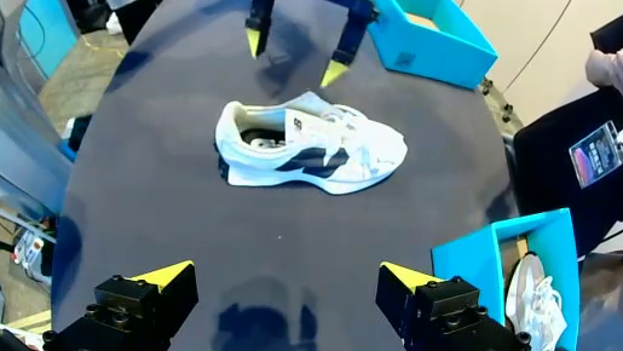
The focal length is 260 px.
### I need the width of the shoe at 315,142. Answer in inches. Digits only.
4.9

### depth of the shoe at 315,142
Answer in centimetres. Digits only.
30.9

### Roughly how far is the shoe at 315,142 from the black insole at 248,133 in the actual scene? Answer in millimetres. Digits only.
107

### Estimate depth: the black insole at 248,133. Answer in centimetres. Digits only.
36.3

